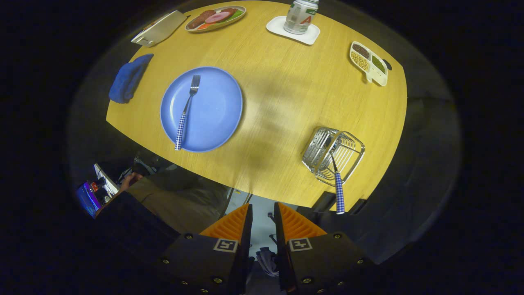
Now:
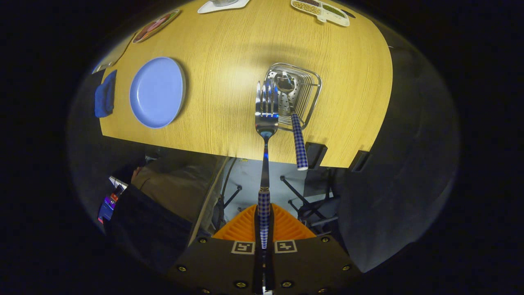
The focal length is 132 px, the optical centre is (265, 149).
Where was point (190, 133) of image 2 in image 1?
[221, 164]
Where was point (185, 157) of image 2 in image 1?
[191, 180]
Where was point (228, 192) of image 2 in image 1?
hidden
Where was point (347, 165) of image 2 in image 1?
[347, 210]
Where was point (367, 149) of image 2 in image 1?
[366, 197]
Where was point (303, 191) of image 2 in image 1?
hidden
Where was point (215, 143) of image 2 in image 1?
[244, 180]
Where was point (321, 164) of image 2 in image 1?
[330, 208]
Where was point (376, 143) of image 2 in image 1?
[373, 193]
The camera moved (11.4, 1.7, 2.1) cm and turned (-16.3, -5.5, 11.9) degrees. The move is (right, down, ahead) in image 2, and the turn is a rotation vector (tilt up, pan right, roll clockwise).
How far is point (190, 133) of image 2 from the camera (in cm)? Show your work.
In image 1: (221, 164)
Lens distortion: too large to triangulate
Depth ≈ 30.1 cm
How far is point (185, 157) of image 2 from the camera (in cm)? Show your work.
In image 1: (191, 180)
Lens distortion: too large to triangulate
Depth ≈ 48.4 cm
